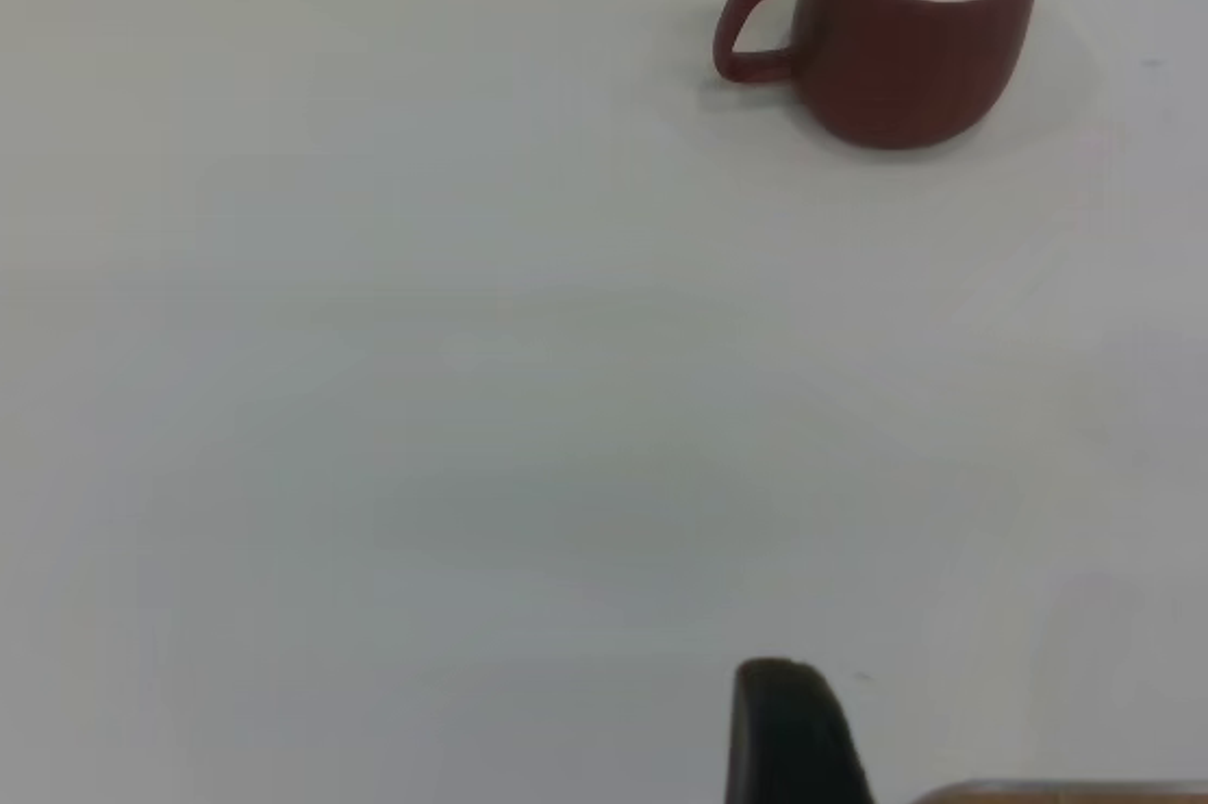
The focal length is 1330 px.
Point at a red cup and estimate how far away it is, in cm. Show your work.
Pixel: (915, 1)
Edge pixels: (718, 30), (1024, 30)
Size in the image = 1024 - 718 = 306 px
Real size ≈ 12.0 cm
Depth = focal length * real size / size in the image = 1330 * 12.0 / 306 = 52.2 cm
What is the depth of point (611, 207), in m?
0.570
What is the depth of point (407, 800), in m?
0.468
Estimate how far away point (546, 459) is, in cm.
52.1
